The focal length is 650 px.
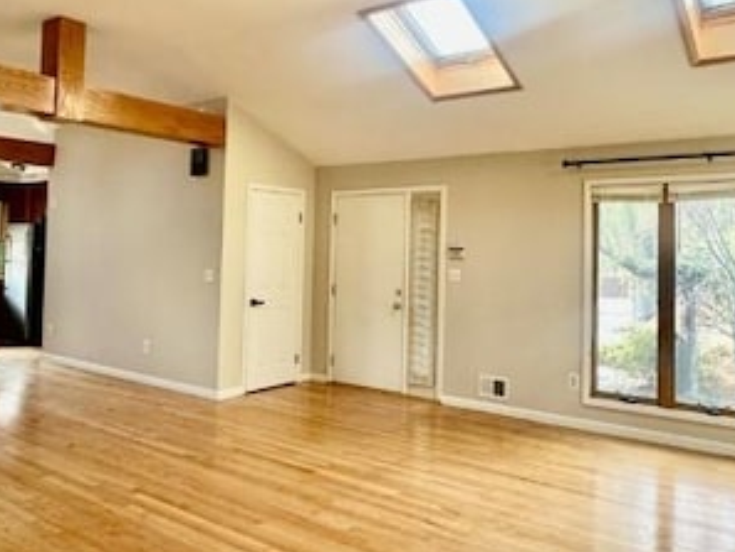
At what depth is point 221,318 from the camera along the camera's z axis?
620 cm

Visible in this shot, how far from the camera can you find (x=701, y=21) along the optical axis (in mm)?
3859

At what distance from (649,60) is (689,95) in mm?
453

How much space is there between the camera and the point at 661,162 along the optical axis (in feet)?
16.0

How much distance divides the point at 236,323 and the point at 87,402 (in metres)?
1.44

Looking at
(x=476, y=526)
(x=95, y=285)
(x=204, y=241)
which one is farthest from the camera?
(x=95, y=285)

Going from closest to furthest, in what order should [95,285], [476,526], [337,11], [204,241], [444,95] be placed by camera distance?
[476,526] → [337,11] → [444,95] → [204,241] → [95,285]

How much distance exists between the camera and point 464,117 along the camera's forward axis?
5.39 metres

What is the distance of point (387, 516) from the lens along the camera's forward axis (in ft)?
11.8

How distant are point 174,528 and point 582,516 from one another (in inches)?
84.0

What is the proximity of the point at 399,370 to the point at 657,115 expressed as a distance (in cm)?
339

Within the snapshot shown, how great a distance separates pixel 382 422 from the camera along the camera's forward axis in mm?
5515

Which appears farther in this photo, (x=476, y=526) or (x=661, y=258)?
(x=661, y=258)

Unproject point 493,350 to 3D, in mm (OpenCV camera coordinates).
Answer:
(1157, 646, 5865)

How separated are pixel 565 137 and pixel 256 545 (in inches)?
150

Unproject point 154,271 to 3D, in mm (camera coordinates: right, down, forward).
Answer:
(-2155, -80, 6827)

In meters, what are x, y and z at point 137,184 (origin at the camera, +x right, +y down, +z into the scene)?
(-2.42, -1.00, 7.02)

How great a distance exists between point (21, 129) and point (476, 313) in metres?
6.09

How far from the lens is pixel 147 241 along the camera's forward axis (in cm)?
691

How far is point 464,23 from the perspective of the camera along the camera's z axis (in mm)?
4584

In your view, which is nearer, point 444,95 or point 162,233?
point 444,95

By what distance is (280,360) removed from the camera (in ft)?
22.5
